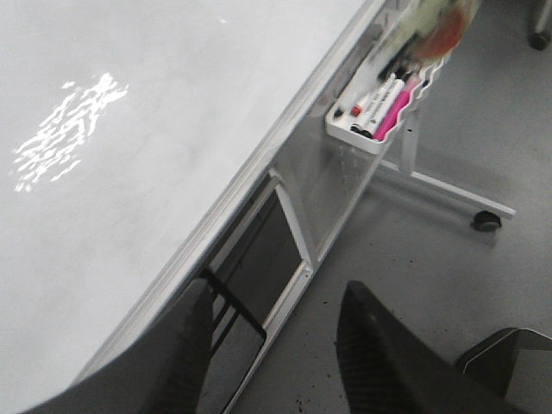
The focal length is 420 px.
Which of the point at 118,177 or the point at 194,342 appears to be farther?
the point at 118,177

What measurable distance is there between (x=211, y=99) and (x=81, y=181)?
0.389 feet

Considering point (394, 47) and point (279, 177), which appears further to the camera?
point (279, 177)

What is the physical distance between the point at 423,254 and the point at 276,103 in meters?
0.895

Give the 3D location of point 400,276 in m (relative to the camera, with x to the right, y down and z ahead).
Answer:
(0.327, 0.228, 1.125)

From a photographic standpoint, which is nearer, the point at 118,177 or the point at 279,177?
the point at 118,177

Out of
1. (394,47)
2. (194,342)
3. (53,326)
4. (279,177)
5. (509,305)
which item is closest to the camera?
(194,342)

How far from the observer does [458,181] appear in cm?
124.1

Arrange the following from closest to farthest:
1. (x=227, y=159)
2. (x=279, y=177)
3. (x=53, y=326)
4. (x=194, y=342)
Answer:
1. (x=194, y=342)
2. (x=53, y=326)
3. (x=227, y=159)
4. (x=279, y=177)

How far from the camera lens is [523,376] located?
0.750m

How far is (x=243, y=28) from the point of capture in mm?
363

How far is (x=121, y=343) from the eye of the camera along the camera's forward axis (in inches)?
12.15

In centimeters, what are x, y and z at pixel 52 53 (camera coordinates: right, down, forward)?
(-14.7, -8.9, 28.2)

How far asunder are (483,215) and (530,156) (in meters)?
0.254

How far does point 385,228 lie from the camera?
3.941ft

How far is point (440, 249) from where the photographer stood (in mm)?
1146

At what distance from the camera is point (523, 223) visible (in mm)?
1147

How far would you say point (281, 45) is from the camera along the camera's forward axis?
1.262 feet

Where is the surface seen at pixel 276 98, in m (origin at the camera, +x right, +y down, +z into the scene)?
(0.000, -0.082, 0.382)

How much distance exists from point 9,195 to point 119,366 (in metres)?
0.245

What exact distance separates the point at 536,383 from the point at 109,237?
72.7cm

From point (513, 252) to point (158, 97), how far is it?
1082 millimetres

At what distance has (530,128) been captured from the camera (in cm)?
129.4
